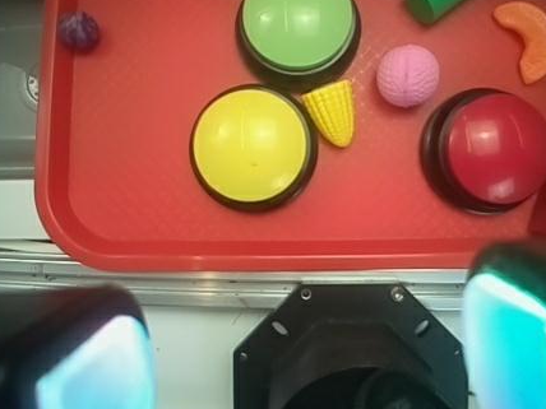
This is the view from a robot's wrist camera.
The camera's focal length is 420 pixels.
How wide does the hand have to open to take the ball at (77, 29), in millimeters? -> The true width of the ball at (77, 29) is 27 millimeters.
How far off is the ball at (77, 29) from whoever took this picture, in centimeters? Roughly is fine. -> The ball at (77, 29) appears at a camera distance of 28 centimeters.
